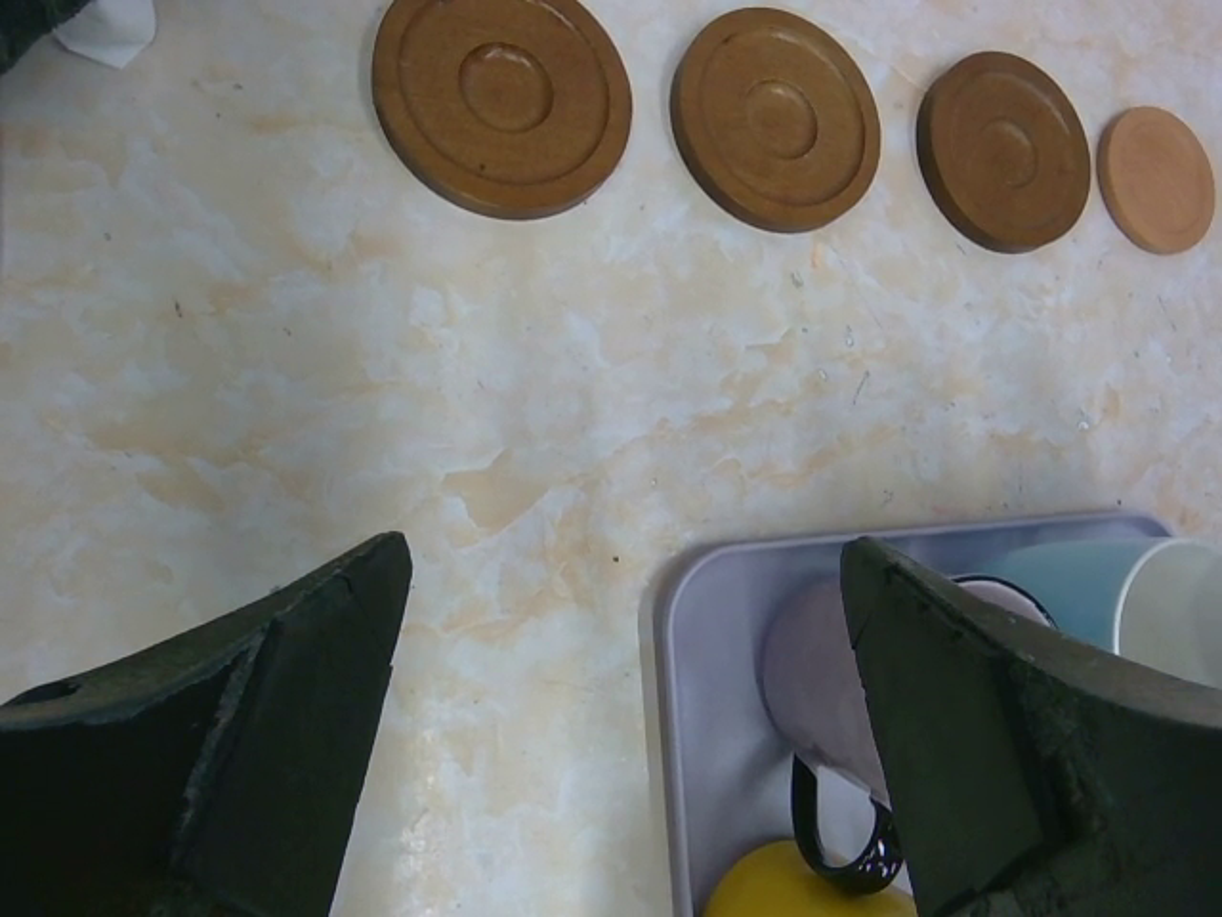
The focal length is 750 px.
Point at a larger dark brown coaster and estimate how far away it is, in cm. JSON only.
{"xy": [503, 96], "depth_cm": 31.5}
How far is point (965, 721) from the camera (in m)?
0.095
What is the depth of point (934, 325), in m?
0.382
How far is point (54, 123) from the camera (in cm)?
26.4
